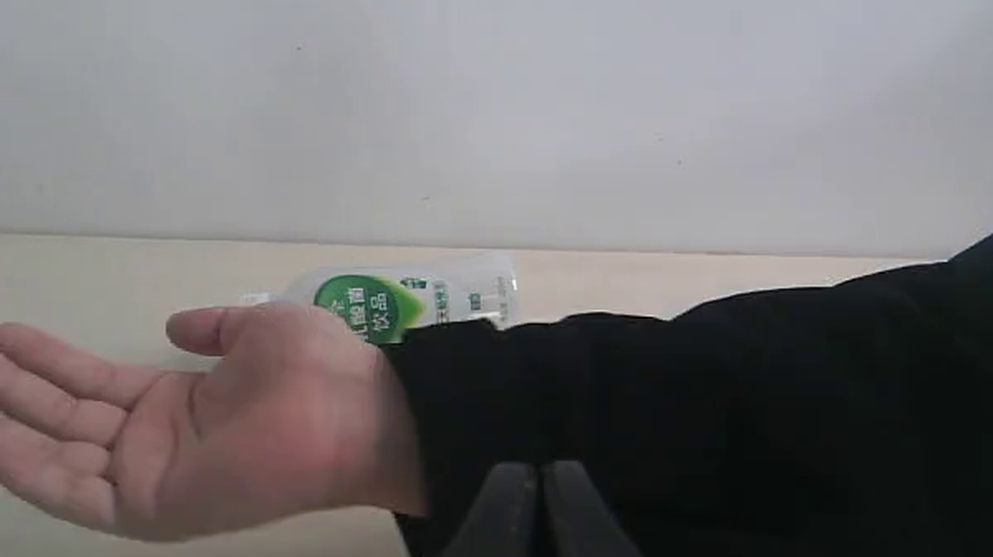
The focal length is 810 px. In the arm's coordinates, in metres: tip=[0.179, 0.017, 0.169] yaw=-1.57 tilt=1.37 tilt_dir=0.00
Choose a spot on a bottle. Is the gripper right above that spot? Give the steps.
Bottle: at (385, 302)
Where the gripper would land: below the picture
Gap right in the picture ≈ -0.084 m
Gap up in the picture ≈ 0.343 m
Picture right, in the arm's axes = (cos(yaw), sin(yaw)) = (cos(-1.57), sin(-1.57)) = (0.001, -1.000)
Picture up, in the arm's axes = (-sin(yaw), cos(yaw)) = (1.000, 0.001)
Move = gap right × picture right + gap up × picture up = -0.084 × (0.001, -1.000) + 0.343 × (1.000, 0.001) = (0.343, 0.084) m
New position = tip + move = (0.179, 0.017) + (0.343, 0.084) = (0.522, 0.101) m
Distance to move = √(0.343² + 0.084²) = 0.353 m
Lined up (within 0.02 m)? 0.353 ≥ 0.02, so no
